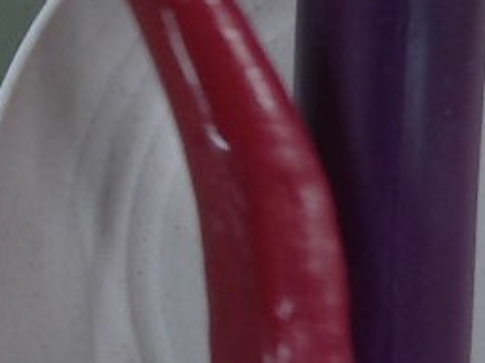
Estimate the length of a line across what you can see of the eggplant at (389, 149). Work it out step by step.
Physical size: about 3.2 cm
Edges: (318, 145), (478, 154)
Apparent size = sqrt((478 - 318)^2 + (154 - 145)^2) = 160 px
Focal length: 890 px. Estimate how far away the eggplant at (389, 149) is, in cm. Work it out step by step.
Depth = focal length * physical size / apparent size = 890 * 3.2 / 160 = 17.8 cm
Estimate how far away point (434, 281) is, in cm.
17.4
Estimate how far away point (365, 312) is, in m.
0.17
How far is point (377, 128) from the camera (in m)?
0.17
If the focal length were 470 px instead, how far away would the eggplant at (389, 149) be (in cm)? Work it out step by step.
Depth = focal length * physical size / apparent size = 470 * 3.2 / 160 = 9.4 cm
